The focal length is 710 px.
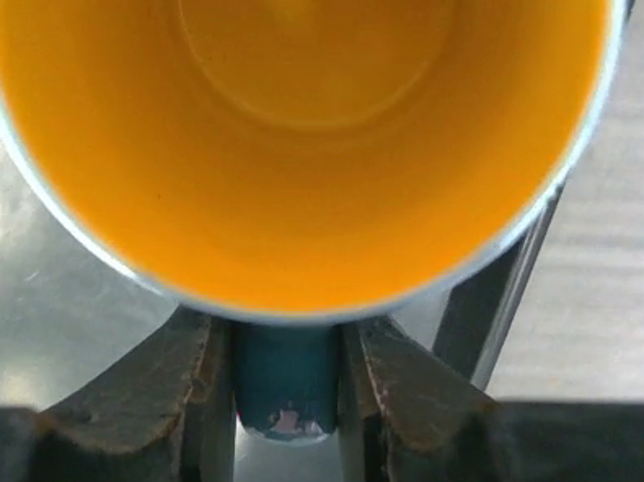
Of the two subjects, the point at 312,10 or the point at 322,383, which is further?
the point at 312,10

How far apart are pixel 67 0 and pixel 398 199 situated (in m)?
0.06

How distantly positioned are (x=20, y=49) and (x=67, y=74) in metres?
0.01

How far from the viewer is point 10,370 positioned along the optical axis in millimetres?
273

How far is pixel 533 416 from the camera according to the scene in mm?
38

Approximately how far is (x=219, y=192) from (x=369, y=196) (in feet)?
0.09

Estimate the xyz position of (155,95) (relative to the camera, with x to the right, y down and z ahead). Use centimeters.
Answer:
(-3.1, -2.8, 13.1)

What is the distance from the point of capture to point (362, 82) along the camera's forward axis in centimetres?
15.4

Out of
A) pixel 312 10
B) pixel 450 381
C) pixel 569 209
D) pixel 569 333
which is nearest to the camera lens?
pixel 450 381

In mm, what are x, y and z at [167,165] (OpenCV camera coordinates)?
(-27, -13, 121)

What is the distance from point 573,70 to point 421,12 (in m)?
0.06

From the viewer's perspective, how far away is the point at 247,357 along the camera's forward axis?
121 millimetres

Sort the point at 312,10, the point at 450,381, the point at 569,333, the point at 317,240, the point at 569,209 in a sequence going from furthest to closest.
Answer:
the point at 569,333 > the point at 569,209 > the point at 312,10 > the point at 317,240 > the point at 450,381

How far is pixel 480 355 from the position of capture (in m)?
0.23

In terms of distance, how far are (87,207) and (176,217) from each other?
17mm

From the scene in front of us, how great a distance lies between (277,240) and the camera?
0.12 m

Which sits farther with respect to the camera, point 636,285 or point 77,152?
point 636,285

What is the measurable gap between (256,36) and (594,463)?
13.5 centimetres

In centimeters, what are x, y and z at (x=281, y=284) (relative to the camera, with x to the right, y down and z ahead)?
(-0.6, 0.6, 10.5)

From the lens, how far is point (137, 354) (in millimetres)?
98

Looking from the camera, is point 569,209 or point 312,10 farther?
point 569,209

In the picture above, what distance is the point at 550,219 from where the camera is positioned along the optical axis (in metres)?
0.23

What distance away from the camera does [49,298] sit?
0.840ft
